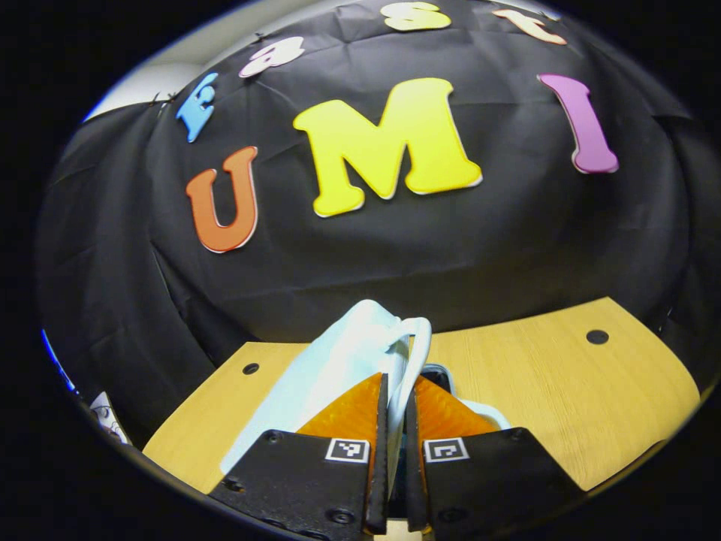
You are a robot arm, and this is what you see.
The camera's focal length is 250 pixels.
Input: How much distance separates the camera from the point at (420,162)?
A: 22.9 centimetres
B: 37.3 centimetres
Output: B
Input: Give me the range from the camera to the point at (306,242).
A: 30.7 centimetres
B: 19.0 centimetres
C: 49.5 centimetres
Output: C
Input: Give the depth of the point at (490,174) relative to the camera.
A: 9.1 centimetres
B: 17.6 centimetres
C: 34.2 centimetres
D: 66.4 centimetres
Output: C
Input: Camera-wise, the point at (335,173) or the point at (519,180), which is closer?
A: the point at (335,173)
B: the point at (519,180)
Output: B
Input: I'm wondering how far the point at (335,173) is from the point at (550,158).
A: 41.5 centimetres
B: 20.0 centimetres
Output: A
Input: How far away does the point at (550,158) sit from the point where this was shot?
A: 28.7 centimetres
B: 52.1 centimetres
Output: A
